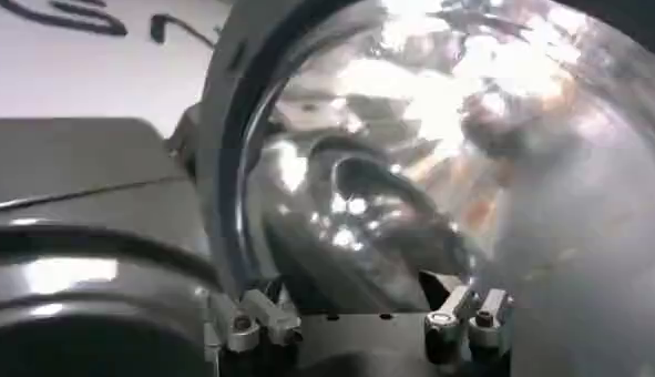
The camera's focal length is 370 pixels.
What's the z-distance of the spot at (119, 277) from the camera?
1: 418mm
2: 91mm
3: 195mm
1
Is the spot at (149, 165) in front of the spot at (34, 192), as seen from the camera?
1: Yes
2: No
2
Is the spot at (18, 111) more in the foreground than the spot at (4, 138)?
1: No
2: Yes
1
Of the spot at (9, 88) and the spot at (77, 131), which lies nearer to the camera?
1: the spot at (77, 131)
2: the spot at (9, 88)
1
